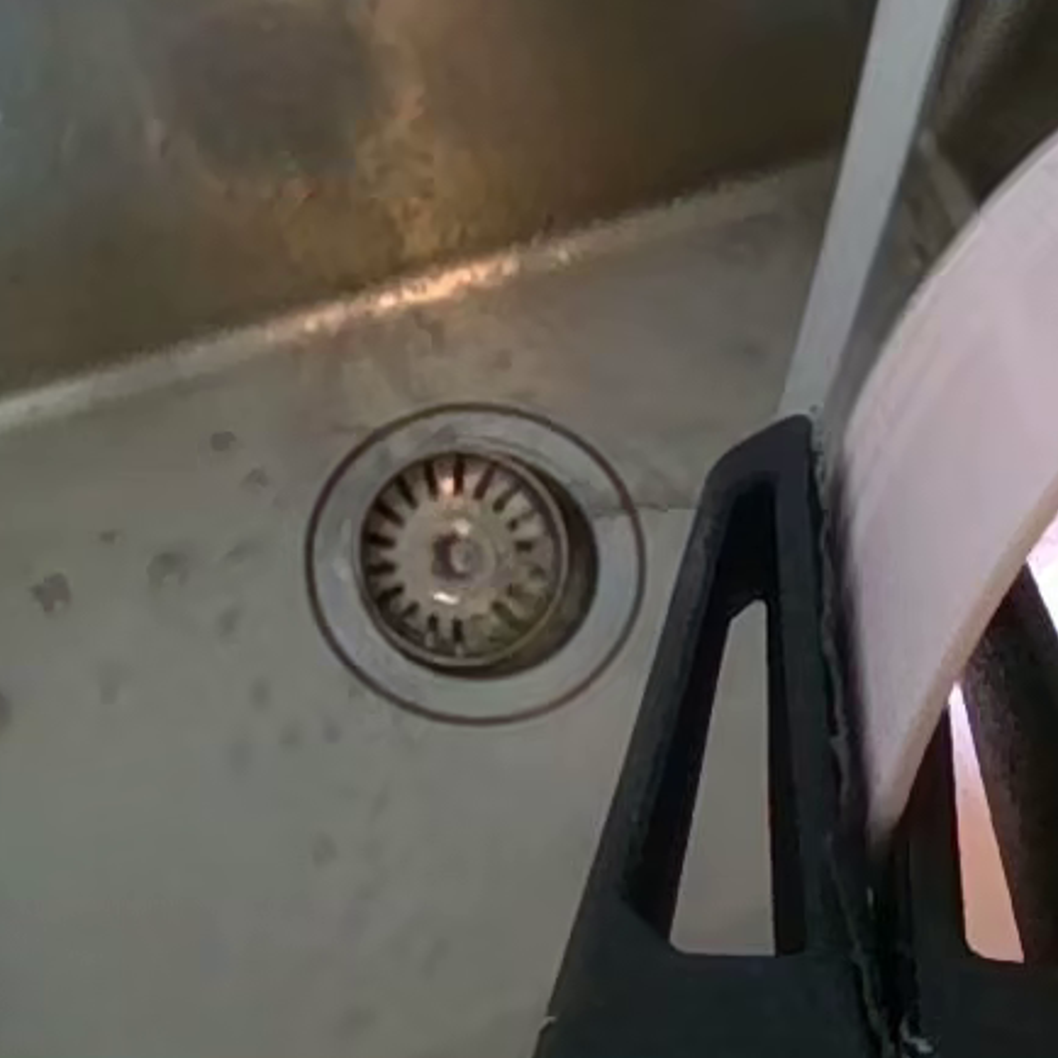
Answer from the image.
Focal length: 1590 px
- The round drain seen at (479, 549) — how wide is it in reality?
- Around 4.7 inches across.
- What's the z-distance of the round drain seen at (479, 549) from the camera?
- Its depth is about 22.6 inches.
